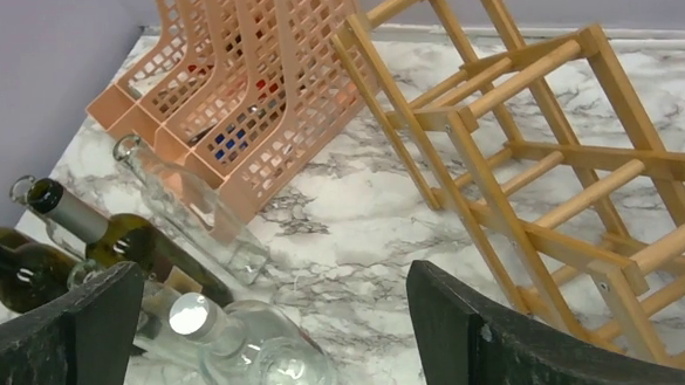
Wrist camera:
(1) After turning this image 90 degrees to the right, is the wine bottle at (121, 238) in the bottom or top half? Answer in JSON.
Solution: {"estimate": "top"}
(2) Does hugging the left side of the frame give less or more clearance from the wine bottle at (121, 238) than hugging the right side? Answer in JSON.
Solution: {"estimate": "less"}
